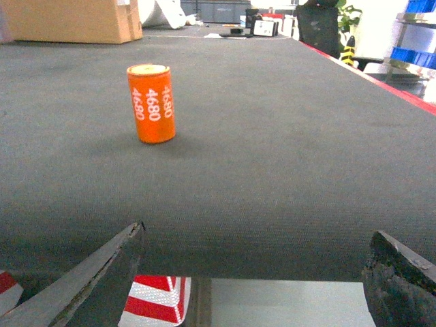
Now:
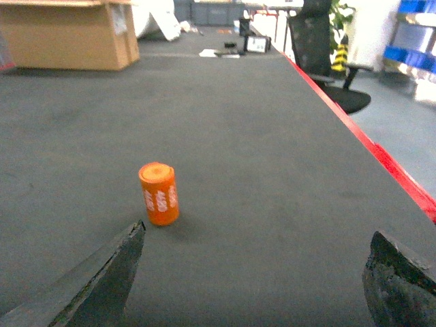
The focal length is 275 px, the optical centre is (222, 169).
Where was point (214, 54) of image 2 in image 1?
[219, 36]
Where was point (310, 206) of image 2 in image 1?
[334, 132]
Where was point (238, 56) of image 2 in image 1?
[244, 37]
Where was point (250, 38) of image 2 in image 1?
[257, 21]
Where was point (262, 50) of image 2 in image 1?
[269, 34]
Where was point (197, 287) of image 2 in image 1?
[196, 196]
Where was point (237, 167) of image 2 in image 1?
[245, 104]
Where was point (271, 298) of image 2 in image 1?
[293, 209]
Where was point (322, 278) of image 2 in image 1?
[359, 191]
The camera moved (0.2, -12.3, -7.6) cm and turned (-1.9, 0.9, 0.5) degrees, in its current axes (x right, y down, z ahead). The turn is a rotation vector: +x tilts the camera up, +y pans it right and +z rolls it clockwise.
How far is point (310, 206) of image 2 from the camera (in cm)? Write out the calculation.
In image 1: (334, 132)
Lens distortion: small
Corrected for the turn = (334, 132) rotated by (1.9, -0.9, -0.5) degrees = (329, 122)
Shift in y = 122 - 206 = -84 px
Pixels from centre = 122 - 169 = -47 px
Depth = (focal length * move down - pixels from centre * move ahead) / shift = (275 * (-12.3) - (-47) * (-7.6)) / (-84) = (-3382.5 - 357.2) / (-84) = -3739.7 / (-84) = 44.5 cm
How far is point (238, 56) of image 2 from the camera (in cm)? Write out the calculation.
In image 1: (244, 37)
Lens distortion: small
Corrected for the turn = (244, 37) rotated by (1.9, -0.9, -0.5) degrees = (239, 26)
Shift in y = 26 - 56 = -30 px
Pixels from centre = 26 - 169 = -143 px
Depth = (focal length * move down - pixels from centre * move ahead) / shift = (275 * (-12.3) - (-143) * (-7.6)) / (-30) = (-3382.5 - 1086.8) / (-30) = -4469.3 / (-30) = 149.0 cm
